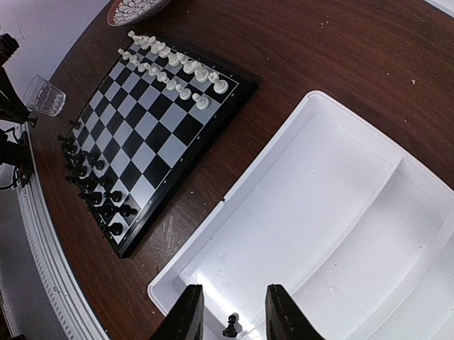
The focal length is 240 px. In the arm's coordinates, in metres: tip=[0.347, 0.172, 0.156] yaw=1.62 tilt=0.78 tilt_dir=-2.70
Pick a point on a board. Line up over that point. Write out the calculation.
Board: at (150, 134)
Where the gripper would land: (285, 262)
Offset right in the image ≈ -0.160 m
Offset up in the image ≈ 0.156 m
Image right, in the arm's axes = (cos(yaw), sin(yaw)) = (cos(1.62), sin(1.62)) = (-0.049, 0.999)
Image up, in the arm's axes = (-sin(yaw), cos(yaw)) = (-0.999, -0.049)
Move = offset right × image right + offset up × image up = -0.160 × (-0.049, 0.999) + 0.156 × (-0.999, -0.049) = (-0.148, -0.167) m
Target = tip + move = (0.347, 0.172) + (-0.148, -0.167) = (0.199, 0.005) m
Distance to move = √((-0.148)² + (-0.167)²) = 0.223 m
Already lined up (within 0.02 m)? 0.223 ≥ 0.02, so no
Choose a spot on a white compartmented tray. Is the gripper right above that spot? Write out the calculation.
White compartmented tray: at (335, 216)
Where the gripper would land: (285, 262)
Offset right in the image ≈ 0.051 m
Offset up in the image ≈ 0.042 m
Image right, in the arm's axes = (cos(yaw), sin(yaw)) = (cos(1.62), sin(1.62)) = (-0.049, 0.999)
Image up, in the arm's axes = (-sin(yaw), cos(yaw)) = (-0.999, -0.049)
Move = offset right × image right + offset up × image up = 0.051 × (-0.049, 0.999) + 0.042 × (-0.999, -0.049) = (-0.044, 0.049) m
Target = tip + move = (0.347, 0.172) + (-0.044, 0.049) = (0.303, 0.221) m
Distance to move = √((-0.044)² + 0.049²) = 0.066 m
Lined up (within 0.02 m)? 0.066 ≥ 0.02, so no
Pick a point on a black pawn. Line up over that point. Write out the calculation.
Black pawn: at (229, 332)
Where the gripper would land: (285, 262)
Offset right in the image ≈ -0.057 m
Offset up in the image ≈ -0.076 m
Image right, in the arm's axes = (cos(yaw), sin(yaw)) = (cos(1.62), sin(1.62)) = (-0.049, 0.999)
Image up, in the arm's axes = (-sin(yaw), cos(yaw)) = (-0.999, -0.049)
Move = offset right × image right + offset up × image up = -0.057 × (-0.049, 0.999) + (-0.076) × (-0.999, -0.049) = (0.079, -0.053) m
Target = tip + move = (0.347, 0.172) + (0.079, -0.053) = (0.426, 0.119) m
Distance to move = √(0.079² + (-0.053)²) = 0.095 m
Already lined up (within 0.02 m)? 0.095 ≥ 0.02, so no
